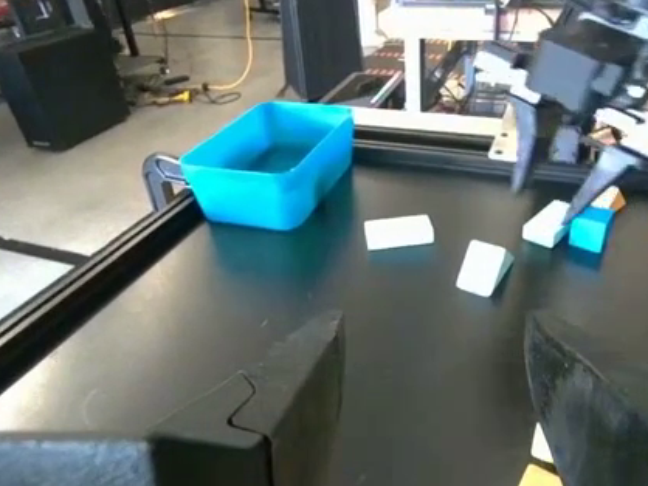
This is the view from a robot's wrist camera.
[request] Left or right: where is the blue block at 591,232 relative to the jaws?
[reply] right
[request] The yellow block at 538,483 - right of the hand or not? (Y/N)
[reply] Y
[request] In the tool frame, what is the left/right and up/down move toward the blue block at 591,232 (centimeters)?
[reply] right by 16.0 centimeters, down by 8.1 centimeters
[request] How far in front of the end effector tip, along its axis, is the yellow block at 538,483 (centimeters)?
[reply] 10.2 centimeters
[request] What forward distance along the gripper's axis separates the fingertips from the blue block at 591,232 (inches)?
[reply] 12.6 inches
